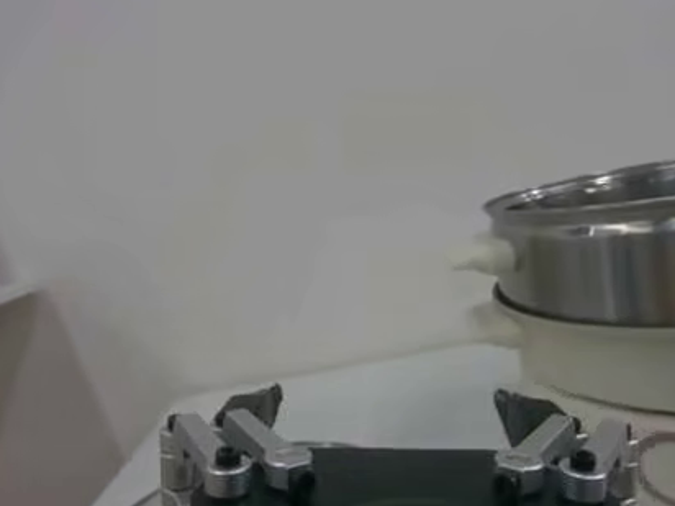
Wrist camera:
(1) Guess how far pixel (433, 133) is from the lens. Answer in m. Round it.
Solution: Close to 0.72 m.
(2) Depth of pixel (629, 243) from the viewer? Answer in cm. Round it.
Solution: The depth is 31 cm.
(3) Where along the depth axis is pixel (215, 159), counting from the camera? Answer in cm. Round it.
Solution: Approximately 74 cm.
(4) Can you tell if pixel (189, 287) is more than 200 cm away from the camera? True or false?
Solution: False
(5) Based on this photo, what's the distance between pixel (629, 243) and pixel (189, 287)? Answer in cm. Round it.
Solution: Just about 60 cm.
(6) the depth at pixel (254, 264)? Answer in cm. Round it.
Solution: Roughly 77 cm.
